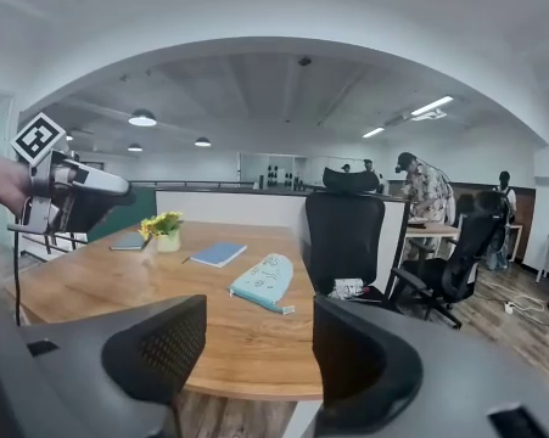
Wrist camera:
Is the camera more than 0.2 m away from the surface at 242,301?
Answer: Yes.
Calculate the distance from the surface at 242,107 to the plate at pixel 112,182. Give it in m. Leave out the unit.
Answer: Not in view.
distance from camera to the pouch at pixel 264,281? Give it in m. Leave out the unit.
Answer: 0.49
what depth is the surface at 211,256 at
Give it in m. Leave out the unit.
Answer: 0.69
